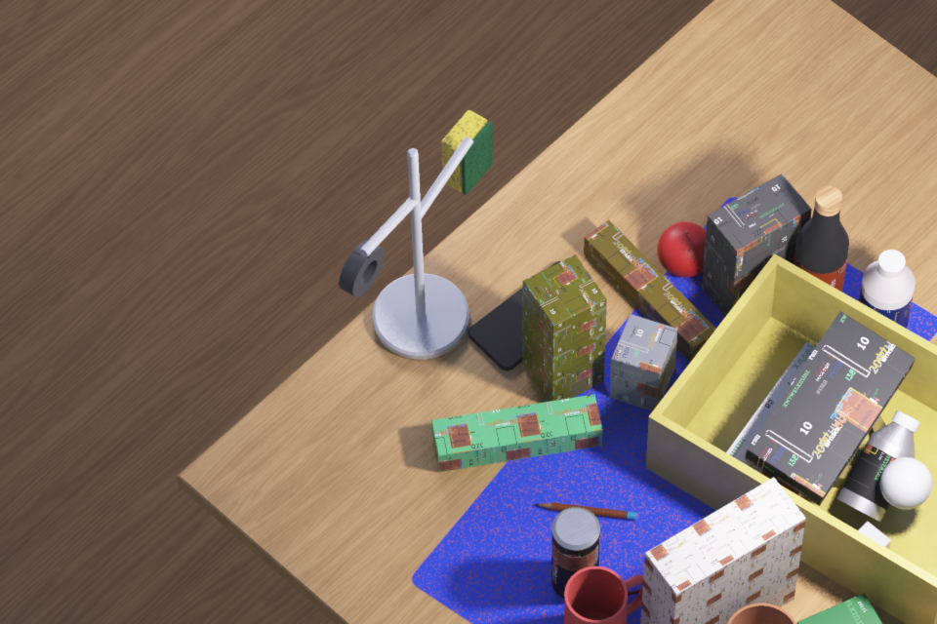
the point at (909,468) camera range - 3.94 m
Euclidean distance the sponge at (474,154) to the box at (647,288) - 0.27 m
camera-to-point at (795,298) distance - 4.11 m
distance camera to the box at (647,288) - 4.15 m
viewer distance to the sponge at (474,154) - 4.05 m
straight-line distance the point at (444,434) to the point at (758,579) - 0.42 m
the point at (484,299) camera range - 4.19 m
